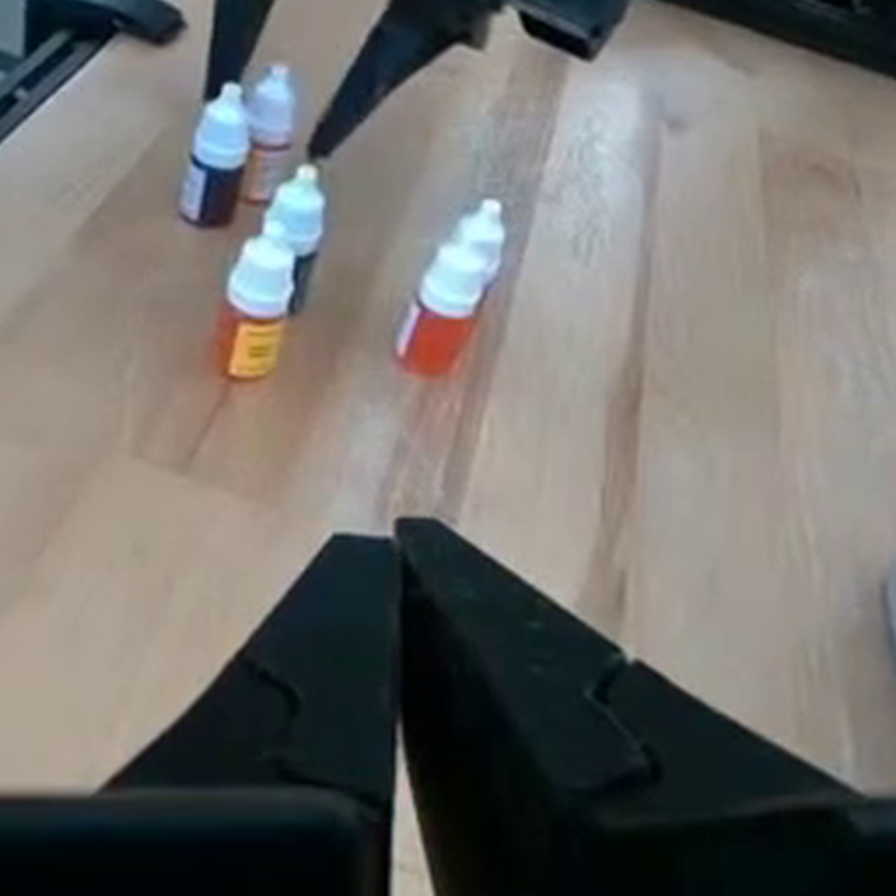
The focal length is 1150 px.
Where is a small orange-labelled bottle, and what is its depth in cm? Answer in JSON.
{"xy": [257, 306], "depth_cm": 31.0}
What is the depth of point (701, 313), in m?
0.407
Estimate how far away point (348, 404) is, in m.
0.331
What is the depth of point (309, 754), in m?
0.063
